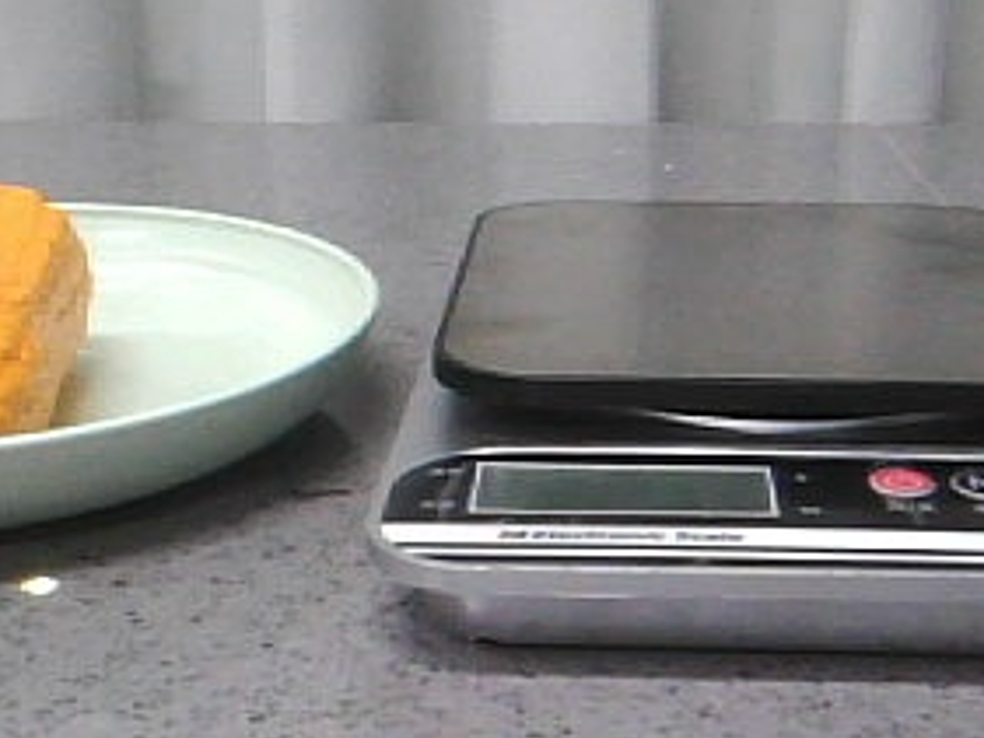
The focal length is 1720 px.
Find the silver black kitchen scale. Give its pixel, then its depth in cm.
(779, 428), 33.1 cm
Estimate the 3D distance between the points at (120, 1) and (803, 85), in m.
0.320
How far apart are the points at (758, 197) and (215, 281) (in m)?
0.439
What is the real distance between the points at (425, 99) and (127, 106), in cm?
14.1
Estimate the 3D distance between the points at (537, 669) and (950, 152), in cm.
59.6
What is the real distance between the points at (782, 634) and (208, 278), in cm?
24.2
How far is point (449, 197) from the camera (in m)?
0.856
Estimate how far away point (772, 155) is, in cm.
83.4
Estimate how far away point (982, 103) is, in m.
0.811
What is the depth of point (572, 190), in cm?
77.6
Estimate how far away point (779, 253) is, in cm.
82.5
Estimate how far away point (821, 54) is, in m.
0.800
